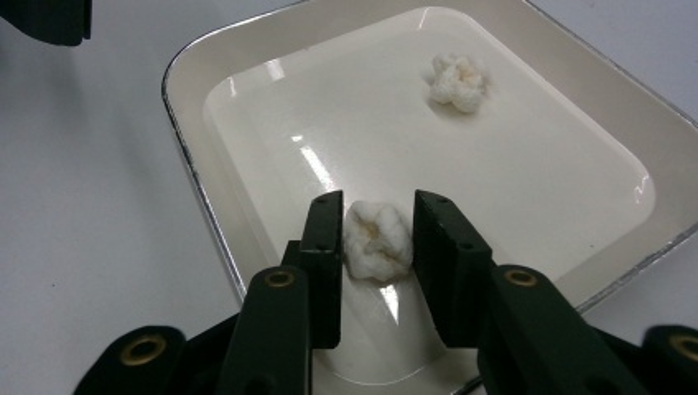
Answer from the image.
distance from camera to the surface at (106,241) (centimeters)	11.8
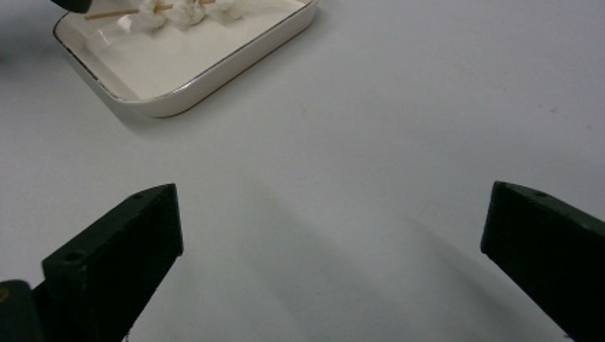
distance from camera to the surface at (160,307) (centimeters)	11.4
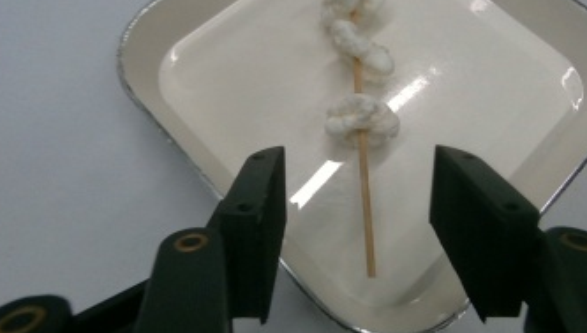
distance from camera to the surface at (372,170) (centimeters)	13.8
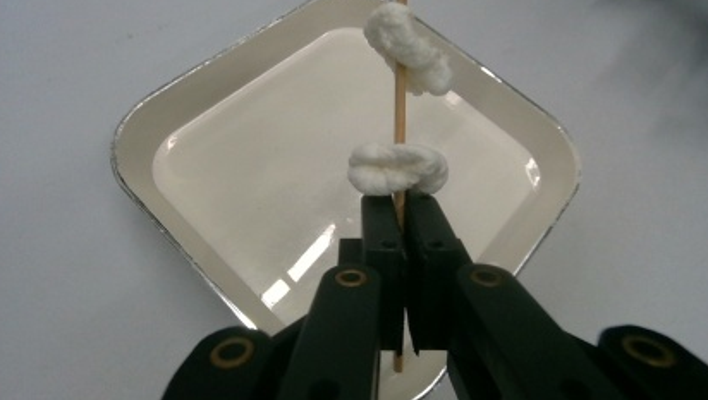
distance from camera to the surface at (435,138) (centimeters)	17.5
